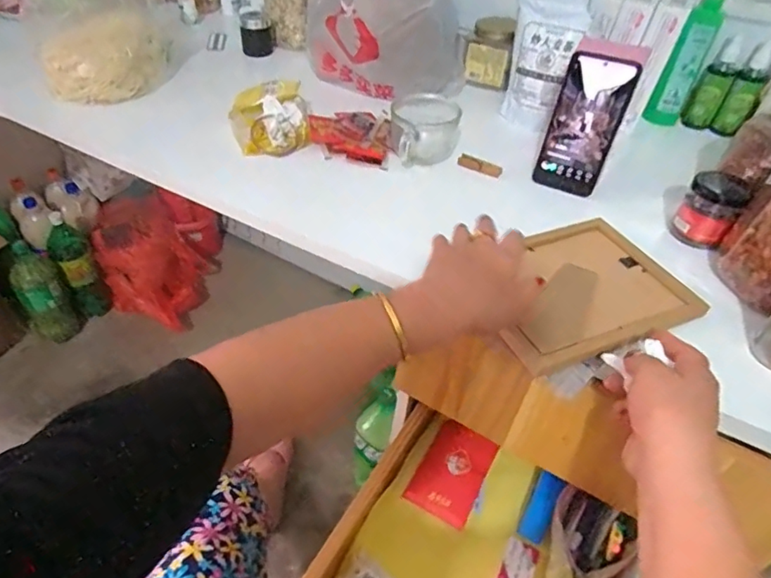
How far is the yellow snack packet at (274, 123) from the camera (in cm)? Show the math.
Edge pixels: (228, 114), (309, 114)
Physical size across the line of sight ≈ 11.8 cm
Apparent size = 309 − 228 = 81 px
Focal length ≈ 520 px
Depth = focal length × physical size / apparent size = 520 × 11.8 / 81 = 75.8 cm
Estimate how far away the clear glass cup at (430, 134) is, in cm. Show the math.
Edge pixels: (425, 93), (425, 165)
Physical size across the line of sight ≈ 9.8 cm
Apparent size = 165 − 93 = 72 px
Depth = focal length × physical size / apparent size = 520 × 9.8 / 72 = 70.8 cm
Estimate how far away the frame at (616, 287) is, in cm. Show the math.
Edge pixels: (504, 342), (676, 278)
Physical size across the line of sight ≈ 18.6 cm
Apparent size = √((676 − 504)² + (342 − 278)²) = 184 px
Depth = focal length × physical size / apparent size = 520 × 18.6 / 184 = 52.6 cm
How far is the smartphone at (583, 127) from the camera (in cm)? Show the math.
Edge pixels: (614, 43), (563, 191)
Physical size across the line of sight ≈ 19.3 cm
Apparent size = √((614 − 563)² + (191 − 43)²) = 157 px
Depth = focal length × physical size / apparent size = 520 × 19.3 / 157 = 63.9 cm
